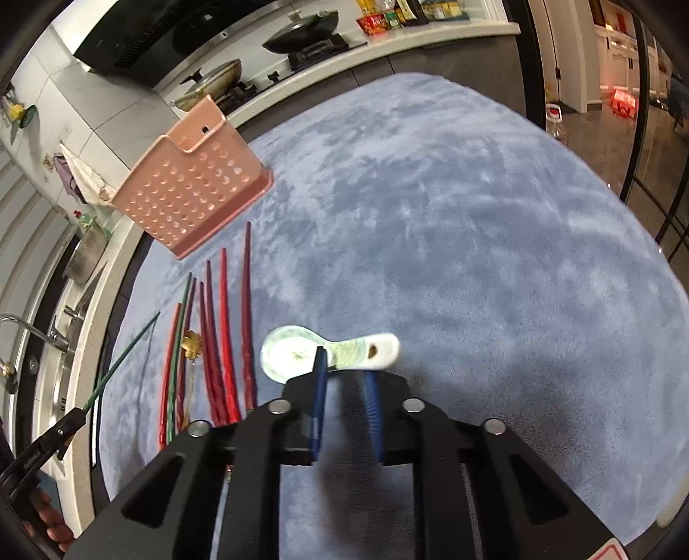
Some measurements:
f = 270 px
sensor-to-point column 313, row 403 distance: 8.2 cm.
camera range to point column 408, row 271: 15.9 cm.
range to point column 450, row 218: 16.4 cm.
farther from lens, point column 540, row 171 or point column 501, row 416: Point column 540, row 171.
